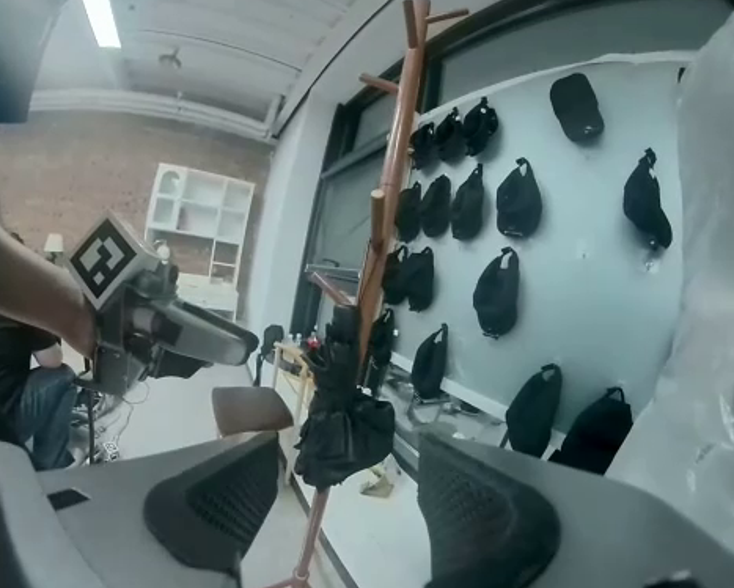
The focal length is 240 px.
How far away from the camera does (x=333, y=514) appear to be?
27.04 inches

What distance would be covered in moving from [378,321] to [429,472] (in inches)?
42.30

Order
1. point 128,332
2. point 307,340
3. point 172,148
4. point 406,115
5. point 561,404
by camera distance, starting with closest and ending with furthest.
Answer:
point 128,332 → point 406,115 → point 561,404 → point 307,340 → point 172,148

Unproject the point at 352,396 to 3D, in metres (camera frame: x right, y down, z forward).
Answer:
(-0.019, 0.146, 0.317)

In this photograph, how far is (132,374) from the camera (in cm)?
15.4

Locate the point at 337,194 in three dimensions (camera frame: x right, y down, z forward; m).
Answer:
(-0.215, -0.750, 1.716)

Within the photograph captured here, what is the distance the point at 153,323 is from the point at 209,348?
2.19 inches

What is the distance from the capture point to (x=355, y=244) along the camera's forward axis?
55.41 inches

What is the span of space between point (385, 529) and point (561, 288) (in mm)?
921

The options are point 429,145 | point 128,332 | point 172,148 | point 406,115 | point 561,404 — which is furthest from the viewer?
point 172,148

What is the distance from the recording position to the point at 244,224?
2.405 meters

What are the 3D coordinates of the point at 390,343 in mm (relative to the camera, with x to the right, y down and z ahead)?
(111, 229, 1087)

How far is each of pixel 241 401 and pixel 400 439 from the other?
0.783 metres

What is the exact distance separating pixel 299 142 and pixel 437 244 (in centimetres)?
156.9

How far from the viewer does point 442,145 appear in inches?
38.25

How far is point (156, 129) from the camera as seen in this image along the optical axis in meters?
1.798

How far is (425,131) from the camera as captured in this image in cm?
105.8

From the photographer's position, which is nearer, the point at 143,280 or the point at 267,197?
the point at 143,280

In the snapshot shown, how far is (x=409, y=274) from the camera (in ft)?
3.074

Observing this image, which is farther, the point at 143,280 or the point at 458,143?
the point at 458,143

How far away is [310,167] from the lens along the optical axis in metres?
1.861

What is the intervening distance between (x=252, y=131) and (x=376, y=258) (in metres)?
2.945
